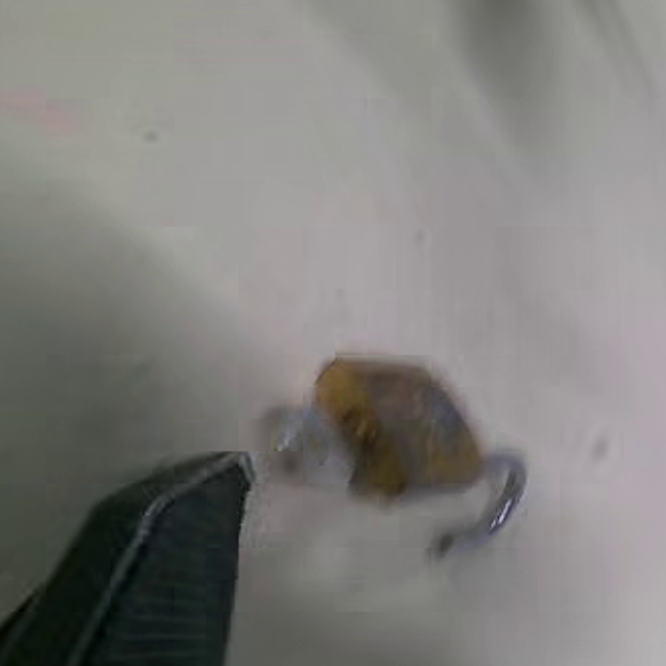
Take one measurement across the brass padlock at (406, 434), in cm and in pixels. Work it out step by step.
True size ≈ 2.1 cm
Endpoints: (375, 497), (435, 379)
Apparent size = √((435 − 375)² + (497 − 379)²) = 132 px
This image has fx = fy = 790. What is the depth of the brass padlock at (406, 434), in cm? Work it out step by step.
Depth = focal length × true size ÷ apparent size = 790 × 2.1 ÷ 132 = 12.6 cm
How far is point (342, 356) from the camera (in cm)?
13.1
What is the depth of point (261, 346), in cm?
11.5
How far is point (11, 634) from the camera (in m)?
0.061
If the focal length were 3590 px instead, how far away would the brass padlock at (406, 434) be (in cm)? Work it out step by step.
Depth = focal length × true size ÷ apparent size = 3590 × 2.1 ÷ 132 = 57.1 cm
